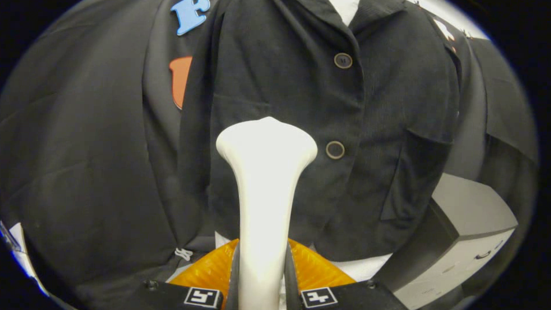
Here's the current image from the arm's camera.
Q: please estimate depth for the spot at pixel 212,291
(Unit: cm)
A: 5.5
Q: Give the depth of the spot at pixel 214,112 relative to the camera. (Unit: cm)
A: 22.6
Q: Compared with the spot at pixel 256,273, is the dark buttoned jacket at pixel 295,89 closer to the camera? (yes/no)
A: no
